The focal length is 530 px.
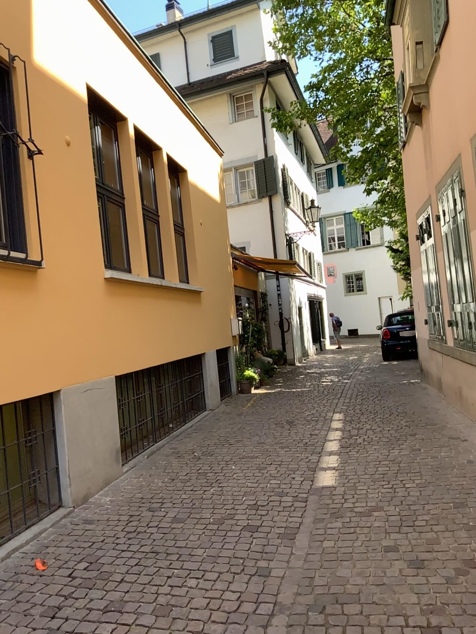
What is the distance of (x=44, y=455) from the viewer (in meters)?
4.43

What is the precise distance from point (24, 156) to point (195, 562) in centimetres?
337

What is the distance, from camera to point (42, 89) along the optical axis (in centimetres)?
472

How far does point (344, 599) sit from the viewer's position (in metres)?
2.76

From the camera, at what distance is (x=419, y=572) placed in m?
2.94

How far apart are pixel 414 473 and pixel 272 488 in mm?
1231

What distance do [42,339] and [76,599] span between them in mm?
2037

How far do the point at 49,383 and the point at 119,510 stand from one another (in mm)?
1183

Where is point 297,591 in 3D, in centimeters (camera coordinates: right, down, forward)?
(32, 152, 289)

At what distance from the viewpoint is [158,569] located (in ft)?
10.7

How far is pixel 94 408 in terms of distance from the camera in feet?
16.3

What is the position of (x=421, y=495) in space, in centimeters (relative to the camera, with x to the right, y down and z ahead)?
(140, 138, 405)

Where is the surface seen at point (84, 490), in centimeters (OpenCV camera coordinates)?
(-138, 157, 473)

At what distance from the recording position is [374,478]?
15.1ft

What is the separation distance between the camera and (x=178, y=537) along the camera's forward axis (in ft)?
12.2

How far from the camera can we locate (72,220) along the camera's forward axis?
4969 mm
